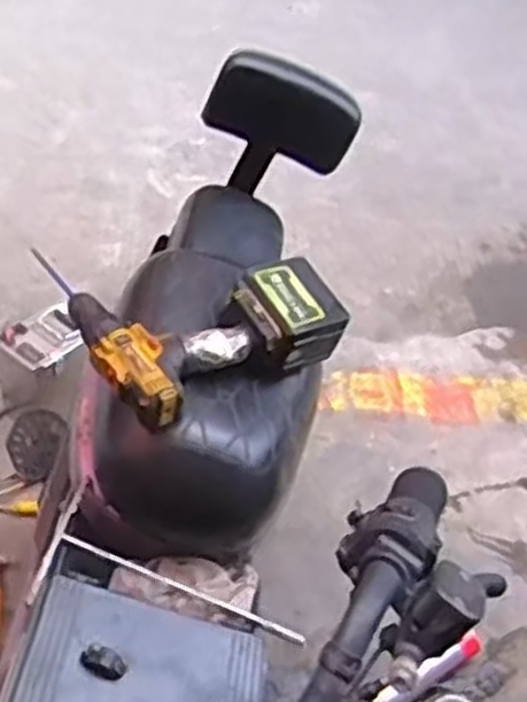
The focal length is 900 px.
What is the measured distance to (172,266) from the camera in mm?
1067

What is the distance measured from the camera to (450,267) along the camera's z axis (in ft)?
7.622

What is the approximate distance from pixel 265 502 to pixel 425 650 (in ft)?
1.429

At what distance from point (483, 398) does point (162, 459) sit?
4.006 ft

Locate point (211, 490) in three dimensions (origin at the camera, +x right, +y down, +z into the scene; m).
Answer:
(-0.056, 0.150, 0.958)

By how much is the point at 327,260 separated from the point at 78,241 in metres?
0.641

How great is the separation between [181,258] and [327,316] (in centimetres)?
19.5

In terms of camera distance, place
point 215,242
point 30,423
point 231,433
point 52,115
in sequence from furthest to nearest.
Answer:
point 52,115, point 30,423, point 215,242, point 231,433

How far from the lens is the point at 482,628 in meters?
1.641

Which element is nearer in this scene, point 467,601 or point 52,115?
point 467,601

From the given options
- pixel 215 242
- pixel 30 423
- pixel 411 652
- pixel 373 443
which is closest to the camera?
pixel 411 652

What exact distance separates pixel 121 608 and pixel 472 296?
1625 millimetres

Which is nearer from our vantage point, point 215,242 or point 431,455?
point 215,242

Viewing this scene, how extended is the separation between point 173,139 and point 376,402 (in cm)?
102.1

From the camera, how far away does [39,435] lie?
146.7 centimetres

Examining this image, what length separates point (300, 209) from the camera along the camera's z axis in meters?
2.354

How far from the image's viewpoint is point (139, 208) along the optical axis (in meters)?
2.374

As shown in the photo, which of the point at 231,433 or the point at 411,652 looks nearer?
the point at 411,652

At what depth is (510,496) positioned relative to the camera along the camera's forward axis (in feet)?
5.984

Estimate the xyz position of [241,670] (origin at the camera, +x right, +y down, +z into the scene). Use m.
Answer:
(-0.021, 0.315, 0.870)

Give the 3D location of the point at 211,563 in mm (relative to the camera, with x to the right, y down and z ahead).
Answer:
(-58, 238, 990)

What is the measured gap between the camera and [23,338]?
1722mm

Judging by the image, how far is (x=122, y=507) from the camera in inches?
37.89
